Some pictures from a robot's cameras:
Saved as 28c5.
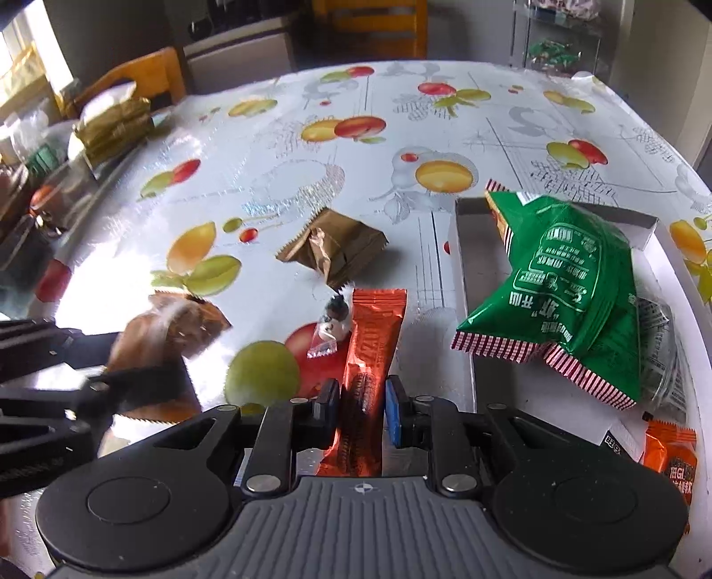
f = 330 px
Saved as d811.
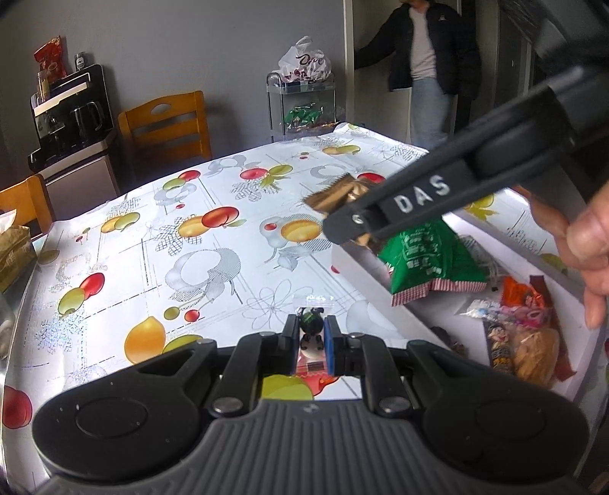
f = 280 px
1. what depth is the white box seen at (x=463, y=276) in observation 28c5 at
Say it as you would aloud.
Eighteen centimetres.
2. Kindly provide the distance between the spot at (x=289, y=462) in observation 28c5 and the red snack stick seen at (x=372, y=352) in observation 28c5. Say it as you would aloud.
Nine centimetres.
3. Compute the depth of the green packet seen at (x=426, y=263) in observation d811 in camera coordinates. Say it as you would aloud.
Twenty-four centimetres.
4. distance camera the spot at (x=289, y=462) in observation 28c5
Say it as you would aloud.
Six centimetres.
